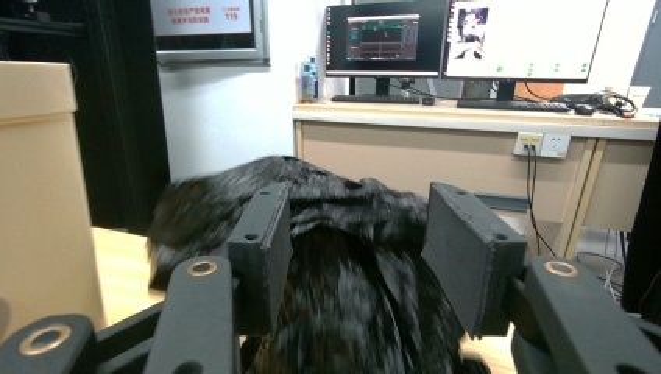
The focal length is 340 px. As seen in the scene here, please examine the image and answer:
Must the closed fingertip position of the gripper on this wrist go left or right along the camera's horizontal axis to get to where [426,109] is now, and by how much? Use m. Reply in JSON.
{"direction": "right", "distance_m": 0.394}

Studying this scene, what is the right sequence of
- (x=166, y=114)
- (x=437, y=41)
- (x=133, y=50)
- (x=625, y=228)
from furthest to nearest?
(x=166, y=114)
(x=437, y=41)
(x=133, y=50)
(x=625, y=228)

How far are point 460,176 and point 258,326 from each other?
1.410m

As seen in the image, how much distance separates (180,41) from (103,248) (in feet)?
4.271

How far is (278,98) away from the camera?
59.53 inches

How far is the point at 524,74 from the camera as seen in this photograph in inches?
58.14

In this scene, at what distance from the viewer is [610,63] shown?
2.297 m

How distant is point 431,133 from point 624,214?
0.742 metres

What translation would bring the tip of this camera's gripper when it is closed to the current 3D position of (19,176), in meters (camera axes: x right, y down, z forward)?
(-0.140, -0.011, 0.030)

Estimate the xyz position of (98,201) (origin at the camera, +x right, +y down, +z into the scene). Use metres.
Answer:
(-1.101, 0.073, 1.605)

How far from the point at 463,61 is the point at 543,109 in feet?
1.362

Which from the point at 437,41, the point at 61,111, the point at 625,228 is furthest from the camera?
the point at 437,41

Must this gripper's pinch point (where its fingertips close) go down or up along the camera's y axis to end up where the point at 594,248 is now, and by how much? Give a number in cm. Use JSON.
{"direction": "down", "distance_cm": 29.1}

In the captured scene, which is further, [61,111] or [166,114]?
[166,114]

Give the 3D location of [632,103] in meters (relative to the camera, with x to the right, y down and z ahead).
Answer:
(1.153, -0.316, 1.283)

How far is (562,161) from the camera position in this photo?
122.6 centimetres

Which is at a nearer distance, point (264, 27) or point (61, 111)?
point (61, 111)

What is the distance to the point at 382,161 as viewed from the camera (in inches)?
57.69

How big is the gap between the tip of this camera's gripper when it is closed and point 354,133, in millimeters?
1377

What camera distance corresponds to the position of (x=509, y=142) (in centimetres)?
126.8

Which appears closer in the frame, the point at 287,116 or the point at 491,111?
the point at 491,111

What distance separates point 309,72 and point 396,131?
0.473 metres

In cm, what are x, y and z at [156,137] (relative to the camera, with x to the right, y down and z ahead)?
(-76.7, -21.5, 149.5)

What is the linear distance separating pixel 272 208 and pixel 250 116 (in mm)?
1573

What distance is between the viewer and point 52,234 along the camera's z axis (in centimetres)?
15.9

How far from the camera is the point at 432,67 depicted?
1631 millimetres

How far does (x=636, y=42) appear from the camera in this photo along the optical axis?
7.305ft
